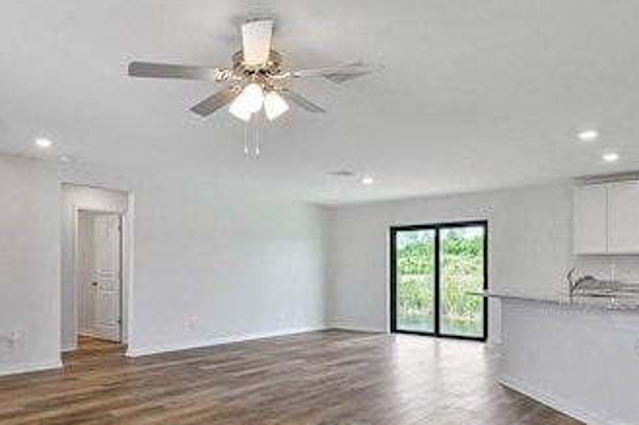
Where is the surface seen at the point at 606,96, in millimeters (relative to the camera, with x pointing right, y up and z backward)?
(2084, 814, -4023)

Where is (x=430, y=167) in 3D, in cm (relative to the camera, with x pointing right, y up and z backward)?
(134, 50, -650)

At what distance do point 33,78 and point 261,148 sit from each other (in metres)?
2.44

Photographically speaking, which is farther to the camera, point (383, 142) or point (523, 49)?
point (383, 142)

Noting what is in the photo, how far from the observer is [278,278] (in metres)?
8.89

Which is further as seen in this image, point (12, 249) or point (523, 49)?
point (12, 249)

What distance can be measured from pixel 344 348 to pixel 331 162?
3.03 meters

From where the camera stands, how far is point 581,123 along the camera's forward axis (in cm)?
470

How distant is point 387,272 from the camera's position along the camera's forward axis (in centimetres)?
947

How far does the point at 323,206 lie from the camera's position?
10.0 meters

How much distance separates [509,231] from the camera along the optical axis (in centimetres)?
821

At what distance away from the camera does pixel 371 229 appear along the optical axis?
9.77m

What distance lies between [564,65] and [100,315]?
7.40m

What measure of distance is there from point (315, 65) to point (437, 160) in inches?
123

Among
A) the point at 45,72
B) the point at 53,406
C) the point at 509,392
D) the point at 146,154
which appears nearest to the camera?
the point at 45,72

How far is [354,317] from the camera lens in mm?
9816

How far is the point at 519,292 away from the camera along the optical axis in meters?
5.21

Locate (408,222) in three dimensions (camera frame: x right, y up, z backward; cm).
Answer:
(157, -25, -932)

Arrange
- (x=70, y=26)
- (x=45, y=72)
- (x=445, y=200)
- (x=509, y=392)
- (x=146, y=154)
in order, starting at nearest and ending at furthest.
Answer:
1. (x=70, y=26)
2. (x=45, y=72)
3. (x=509, y=392)
4. (x=146, y=154)
5. (x=445, y=200)

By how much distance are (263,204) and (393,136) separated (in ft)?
13.5

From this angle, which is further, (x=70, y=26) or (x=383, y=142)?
(x=383, y=142)

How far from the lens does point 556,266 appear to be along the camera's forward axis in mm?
7740

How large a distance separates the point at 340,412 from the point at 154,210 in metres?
4.24
